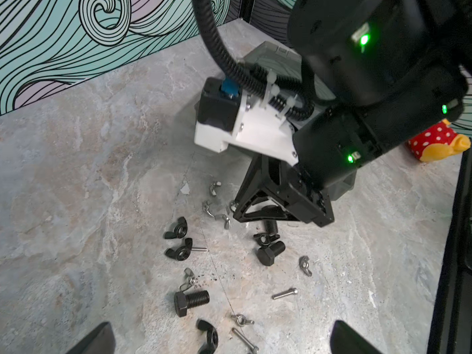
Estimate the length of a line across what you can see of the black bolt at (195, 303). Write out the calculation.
Real size ≈ 4.0 cm
Edges: (174, 304), (207, 303)
Size in the image = √((207 - 174)² + (304 - 303)²) = 33 px
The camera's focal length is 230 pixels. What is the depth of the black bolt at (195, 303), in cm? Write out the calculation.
Distance from the camera = focal length · real size / size in the image = 230 · 4.0 / 33 = 27.9 cm
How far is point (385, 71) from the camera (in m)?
0.132
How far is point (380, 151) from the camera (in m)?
0.176
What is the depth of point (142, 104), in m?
0.447
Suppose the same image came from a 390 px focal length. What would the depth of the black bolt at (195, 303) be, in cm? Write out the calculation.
Distance from the camera = focal length · real size / size in the image = 390 · 4.0 / 33 = 47.3 cm
